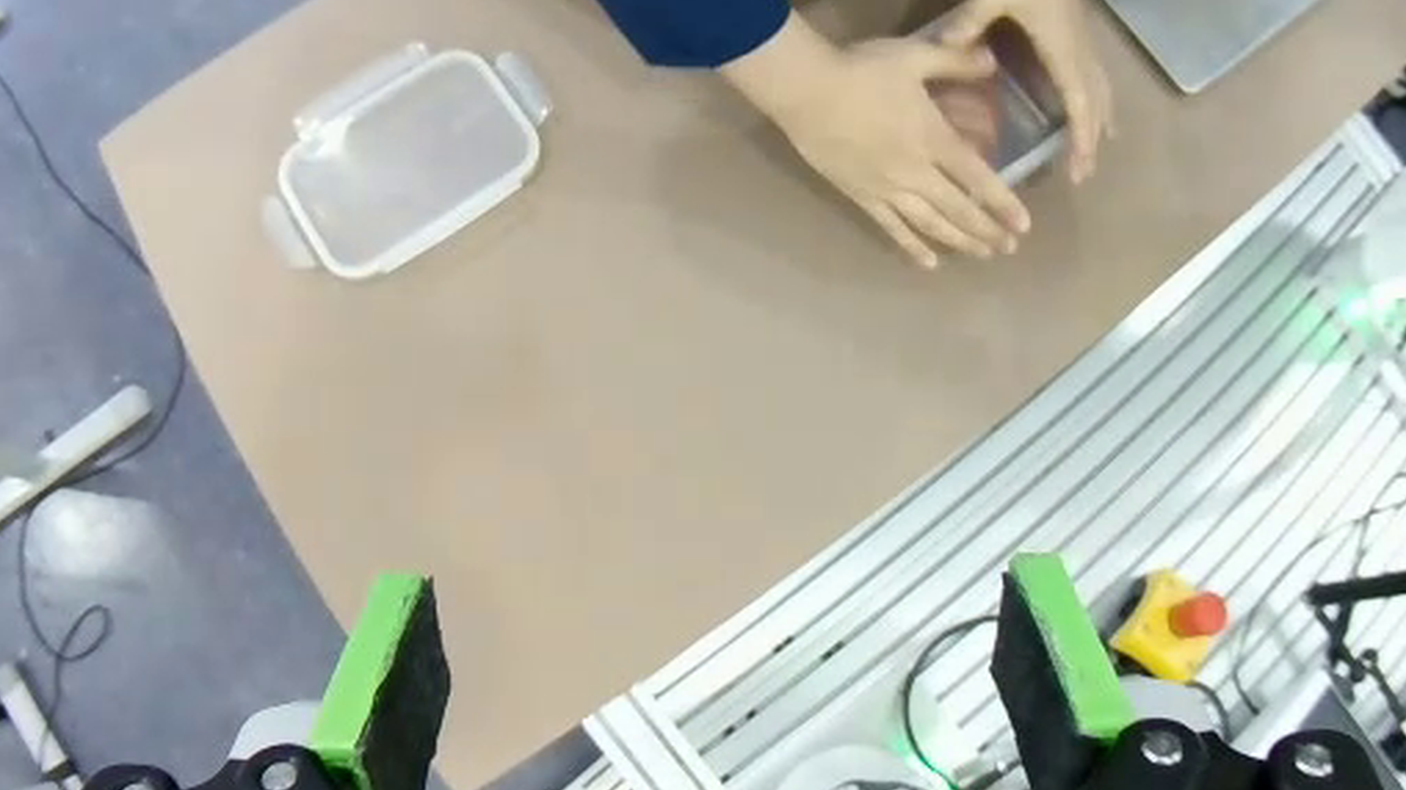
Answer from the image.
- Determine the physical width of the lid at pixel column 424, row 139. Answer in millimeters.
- 193 millimeters.
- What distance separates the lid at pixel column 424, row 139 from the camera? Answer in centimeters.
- 73.5 centimeters.
